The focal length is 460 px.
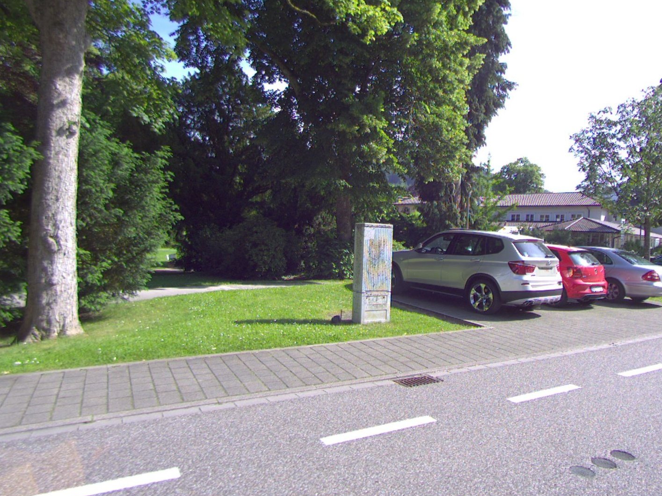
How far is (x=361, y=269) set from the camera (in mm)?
7713

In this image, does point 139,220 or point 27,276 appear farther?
point 139,220

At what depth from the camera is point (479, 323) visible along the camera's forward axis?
7.93 m

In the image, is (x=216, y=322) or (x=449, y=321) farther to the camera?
(x=449, y=321)

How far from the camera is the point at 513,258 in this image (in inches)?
344

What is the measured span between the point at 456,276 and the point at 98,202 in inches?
276

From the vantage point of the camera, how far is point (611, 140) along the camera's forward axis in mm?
15491

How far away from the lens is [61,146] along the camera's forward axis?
6.96 metres

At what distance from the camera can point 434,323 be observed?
773 centimetres

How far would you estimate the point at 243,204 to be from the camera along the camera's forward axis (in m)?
26.8

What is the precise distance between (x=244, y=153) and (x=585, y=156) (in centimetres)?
1949

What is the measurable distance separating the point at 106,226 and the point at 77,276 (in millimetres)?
1000

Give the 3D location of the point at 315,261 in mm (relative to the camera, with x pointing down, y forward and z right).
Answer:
(523, 19267, -636)

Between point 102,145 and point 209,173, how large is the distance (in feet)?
60.5

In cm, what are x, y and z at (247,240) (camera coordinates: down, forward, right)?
(-28, 1880, -333)

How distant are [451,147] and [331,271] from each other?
6748 millimetres

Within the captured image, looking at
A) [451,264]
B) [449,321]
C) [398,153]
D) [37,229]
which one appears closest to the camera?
[37,229]

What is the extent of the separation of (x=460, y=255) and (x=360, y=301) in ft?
10.2

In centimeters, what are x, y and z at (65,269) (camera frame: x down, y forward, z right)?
(30, 707, -388)

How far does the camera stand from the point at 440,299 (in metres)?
10.5

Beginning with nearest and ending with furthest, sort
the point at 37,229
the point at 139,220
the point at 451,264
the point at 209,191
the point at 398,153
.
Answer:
the point at 37,229 < the point at 139,220 < the point at 451,264 < the point at 398,153 < the point at 209,191

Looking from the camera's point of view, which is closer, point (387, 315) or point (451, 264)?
point (387, 315)

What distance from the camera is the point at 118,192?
8.52m
